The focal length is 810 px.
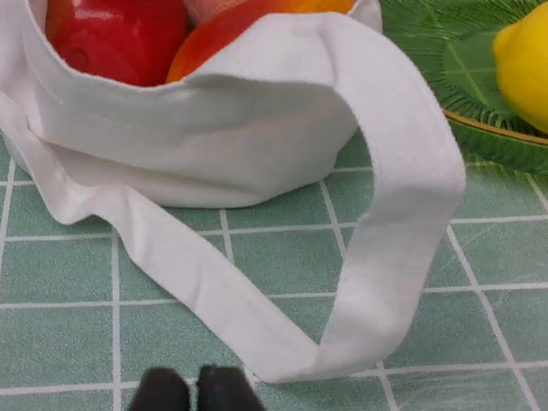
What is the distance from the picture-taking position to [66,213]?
33.7 cm

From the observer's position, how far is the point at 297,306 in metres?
0.320

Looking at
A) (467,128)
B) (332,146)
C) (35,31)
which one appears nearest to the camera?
(35,31)

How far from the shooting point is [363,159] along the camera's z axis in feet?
1.287

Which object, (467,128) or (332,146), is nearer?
(332,146)

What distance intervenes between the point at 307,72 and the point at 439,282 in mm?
128

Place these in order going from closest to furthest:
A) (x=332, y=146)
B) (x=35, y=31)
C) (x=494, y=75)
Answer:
(x=35, y=31)
(x=332, y=146)
(x=494, y=75)

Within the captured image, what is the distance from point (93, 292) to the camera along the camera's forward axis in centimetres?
31.8

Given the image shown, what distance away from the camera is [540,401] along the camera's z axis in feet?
0.973

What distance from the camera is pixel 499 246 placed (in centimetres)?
35.4

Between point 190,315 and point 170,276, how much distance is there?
17 mm

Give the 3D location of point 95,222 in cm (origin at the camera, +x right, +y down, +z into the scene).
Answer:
(-7.7, 0.7, 34.7)

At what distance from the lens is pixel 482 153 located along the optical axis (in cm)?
39.1

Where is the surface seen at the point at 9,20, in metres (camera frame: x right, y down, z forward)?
(-0.106, -0.074, 0.319)

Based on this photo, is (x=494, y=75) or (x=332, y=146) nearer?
(x=332, y=146)

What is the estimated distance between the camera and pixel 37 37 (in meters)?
0.290

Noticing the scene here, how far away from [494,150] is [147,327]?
179 millimetres

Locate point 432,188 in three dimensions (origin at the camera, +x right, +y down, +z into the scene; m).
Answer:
(0.041, -0.004, 0.220)

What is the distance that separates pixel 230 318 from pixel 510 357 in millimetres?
103

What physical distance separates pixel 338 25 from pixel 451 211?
6.3 cm

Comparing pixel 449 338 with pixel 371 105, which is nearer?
pixel 371 105

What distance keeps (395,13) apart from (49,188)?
251 mm

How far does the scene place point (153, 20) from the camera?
1.146 ft
